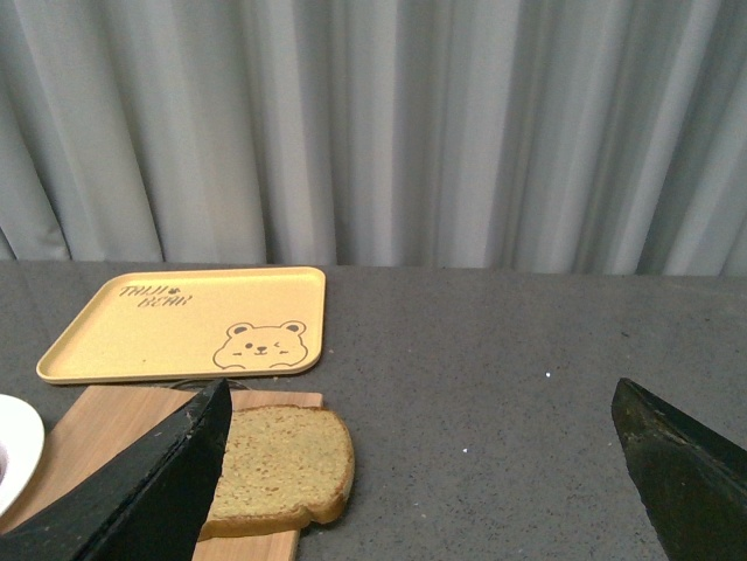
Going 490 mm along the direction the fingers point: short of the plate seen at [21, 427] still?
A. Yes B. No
B
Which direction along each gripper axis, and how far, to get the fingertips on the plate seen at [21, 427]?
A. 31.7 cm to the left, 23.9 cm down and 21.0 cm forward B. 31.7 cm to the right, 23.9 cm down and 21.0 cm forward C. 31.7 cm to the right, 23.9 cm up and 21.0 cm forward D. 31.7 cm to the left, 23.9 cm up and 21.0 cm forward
A
